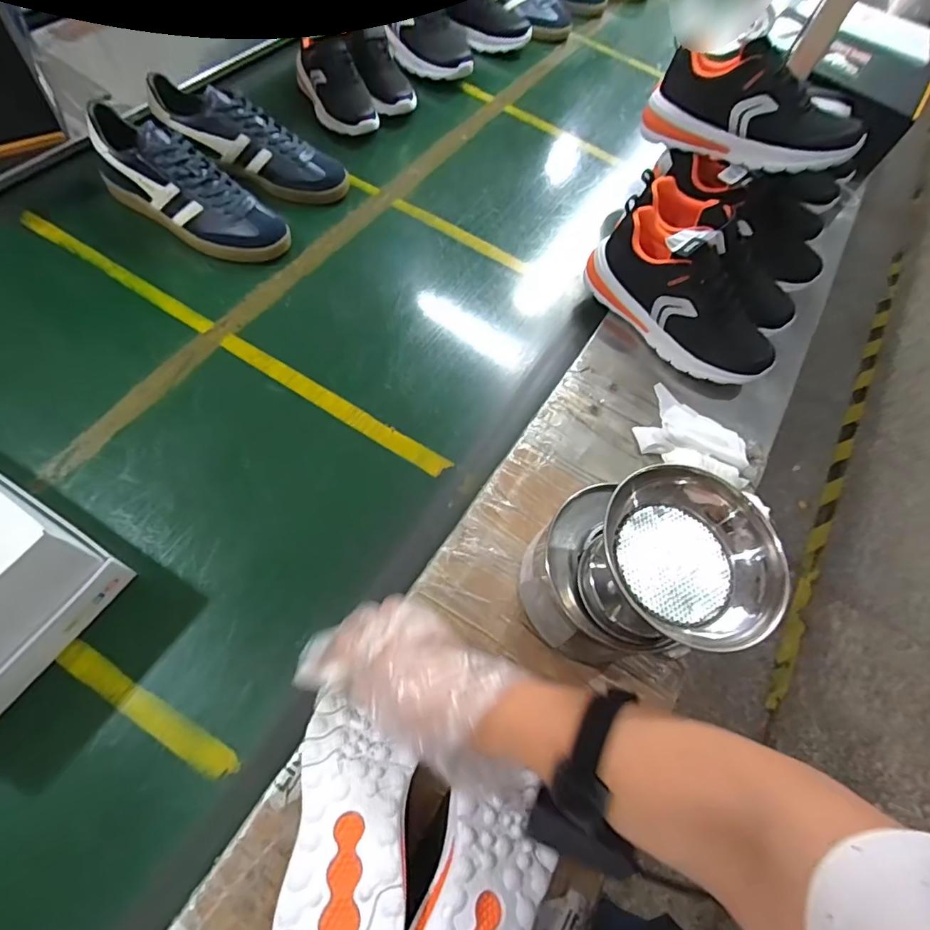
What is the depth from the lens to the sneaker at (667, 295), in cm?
64.0
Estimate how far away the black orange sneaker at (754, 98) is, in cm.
66.5
